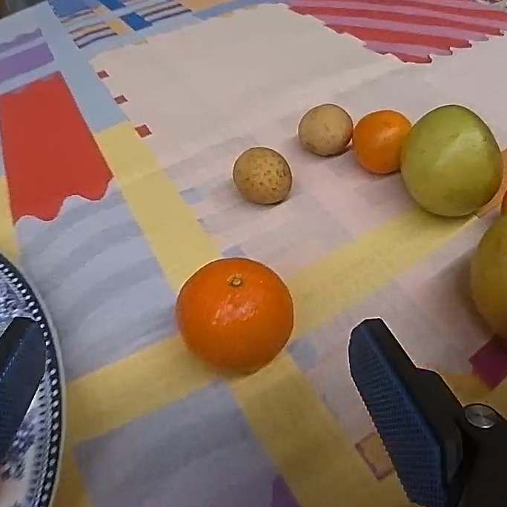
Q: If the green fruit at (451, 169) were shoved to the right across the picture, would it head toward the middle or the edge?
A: the edge
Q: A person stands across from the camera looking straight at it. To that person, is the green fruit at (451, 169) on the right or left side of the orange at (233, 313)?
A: left
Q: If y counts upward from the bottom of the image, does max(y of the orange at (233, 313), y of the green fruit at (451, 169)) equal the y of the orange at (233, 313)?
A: no
